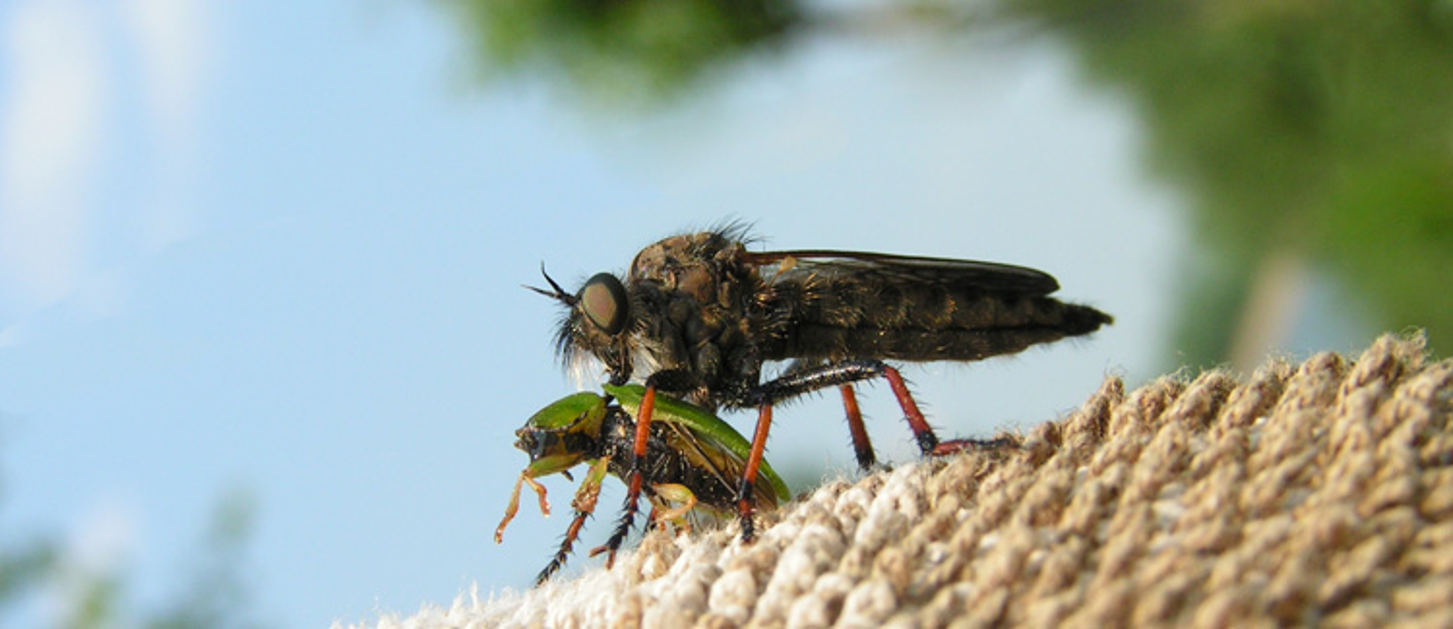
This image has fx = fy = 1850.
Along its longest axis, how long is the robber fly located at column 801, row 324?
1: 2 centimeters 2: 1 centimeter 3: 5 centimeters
1: 2 centimeters
